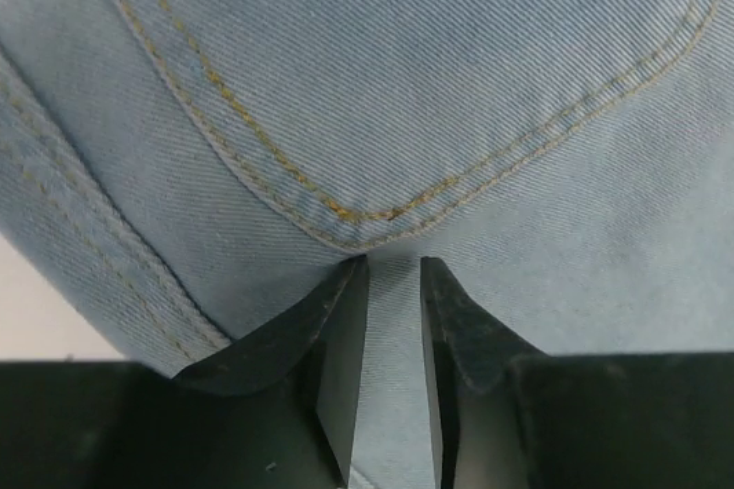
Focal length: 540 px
### how far r the fingers from the denim at (563, 81)
Report lengths in millimetres.
67 millimeters.

